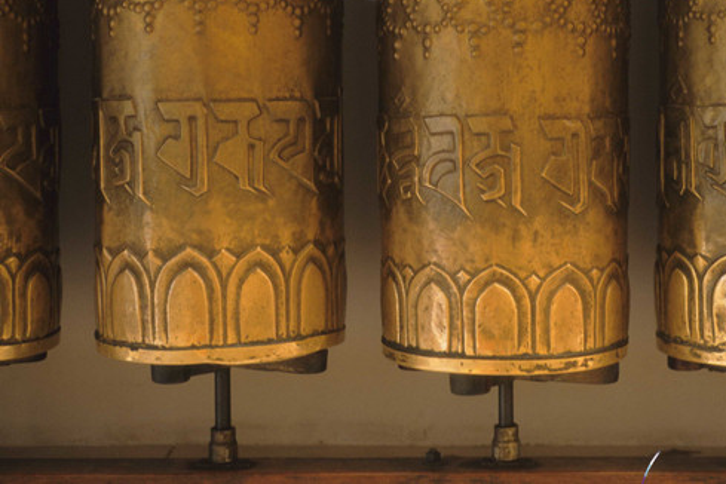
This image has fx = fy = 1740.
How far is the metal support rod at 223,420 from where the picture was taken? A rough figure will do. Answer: approx. 1.5 m
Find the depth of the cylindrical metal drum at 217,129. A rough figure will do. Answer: approx. 1.4 m
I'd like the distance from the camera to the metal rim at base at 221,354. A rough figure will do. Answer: approx. 1.4 m
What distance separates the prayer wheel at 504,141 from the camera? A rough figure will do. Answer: approx. 1.4 m
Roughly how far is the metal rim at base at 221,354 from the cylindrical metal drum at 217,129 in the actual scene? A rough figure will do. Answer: approx. 0.2 m
